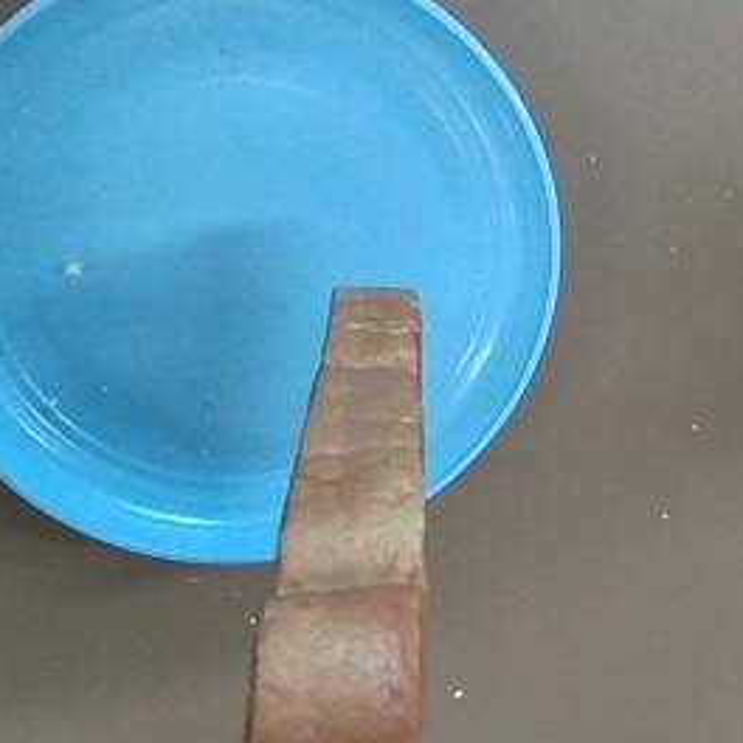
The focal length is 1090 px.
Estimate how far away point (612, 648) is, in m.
0.47
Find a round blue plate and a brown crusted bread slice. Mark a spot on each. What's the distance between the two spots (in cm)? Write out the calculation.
Round blue plate: at (209, 136), depth ≈ 32.7 cm
Brown crusted bread slice: at (333, 741), depth ≈ 12.0 cm
Difference in the image plane ≈ 13.1 cm
Depth difference = 32.7 − 12.0 = 20.7 cm
Total distance = √(difference in the image plane² + depth difference²) = √(13.1² + 20.7²) = 24.5 cm
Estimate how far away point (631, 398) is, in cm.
41.7
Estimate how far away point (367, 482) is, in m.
0.16
